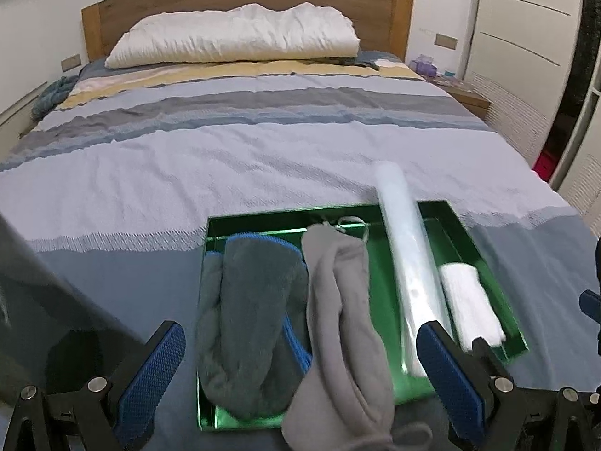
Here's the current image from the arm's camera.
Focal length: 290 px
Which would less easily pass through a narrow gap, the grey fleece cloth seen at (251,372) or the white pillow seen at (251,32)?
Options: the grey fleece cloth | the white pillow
the white pillow
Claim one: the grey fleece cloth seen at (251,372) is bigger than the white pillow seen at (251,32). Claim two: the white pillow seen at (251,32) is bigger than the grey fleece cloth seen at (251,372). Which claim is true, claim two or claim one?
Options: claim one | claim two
claim two
